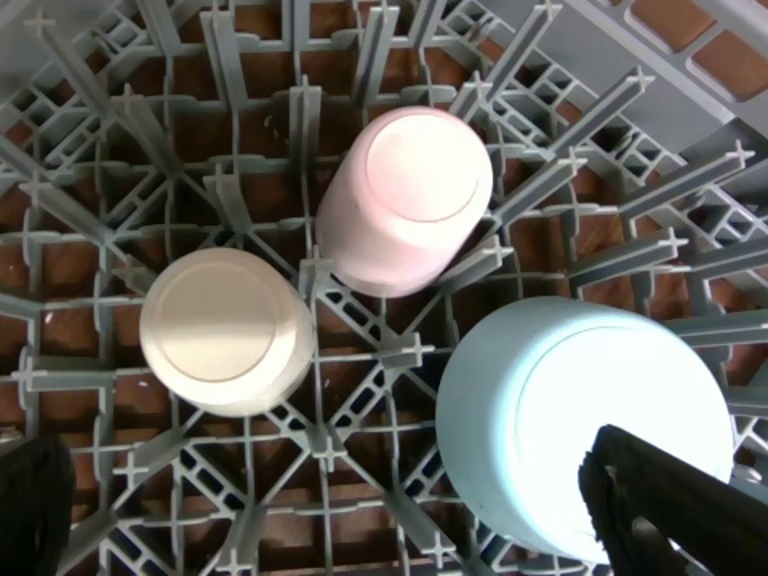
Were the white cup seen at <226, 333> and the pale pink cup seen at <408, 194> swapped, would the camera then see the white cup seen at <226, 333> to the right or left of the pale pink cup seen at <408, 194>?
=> right
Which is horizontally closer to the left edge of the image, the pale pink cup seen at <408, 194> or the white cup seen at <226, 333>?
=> the white cup
